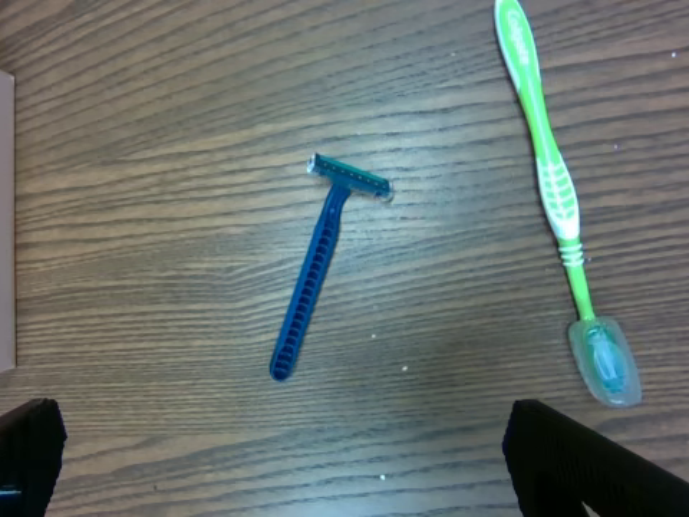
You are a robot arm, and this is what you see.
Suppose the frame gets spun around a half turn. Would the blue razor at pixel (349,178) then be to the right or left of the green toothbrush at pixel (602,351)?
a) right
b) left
a) right
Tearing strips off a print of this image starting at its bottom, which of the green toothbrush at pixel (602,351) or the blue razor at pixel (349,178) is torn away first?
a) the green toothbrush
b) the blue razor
a) the green toothbrush
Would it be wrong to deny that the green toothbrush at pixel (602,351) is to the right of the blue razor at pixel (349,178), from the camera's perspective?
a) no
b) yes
b) yes
